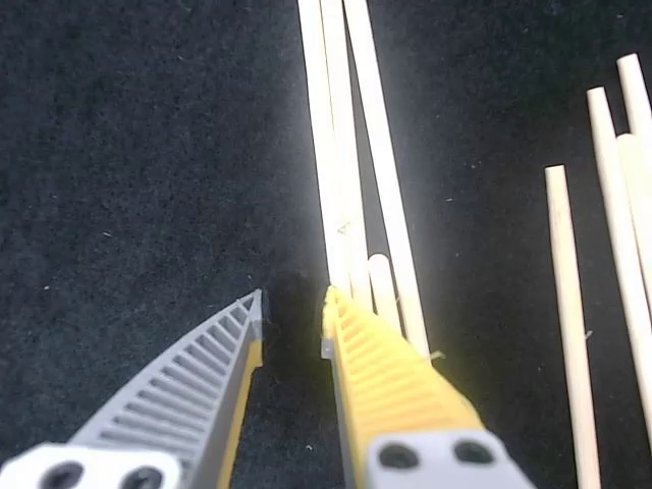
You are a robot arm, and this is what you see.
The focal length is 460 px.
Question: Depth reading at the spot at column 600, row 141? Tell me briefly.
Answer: It's roughly 0.139 m from the lens.

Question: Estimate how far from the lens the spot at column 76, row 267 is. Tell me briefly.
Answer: About 0.135 m from the camera.

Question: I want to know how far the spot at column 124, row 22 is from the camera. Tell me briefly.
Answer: Around 0.132 m.

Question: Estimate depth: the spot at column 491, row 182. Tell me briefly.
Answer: It's 0.139 m away.

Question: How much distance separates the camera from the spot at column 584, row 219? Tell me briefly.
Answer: Its depth is about 0.140 m.

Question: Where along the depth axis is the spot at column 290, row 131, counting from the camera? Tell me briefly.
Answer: That's 0.136 m.

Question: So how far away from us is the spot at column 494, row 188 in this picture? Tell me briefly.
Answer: About 0.139 m from the camera.

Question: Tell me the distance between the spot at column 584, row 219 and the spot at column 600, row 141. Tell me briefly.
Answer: Around 0.024 m.

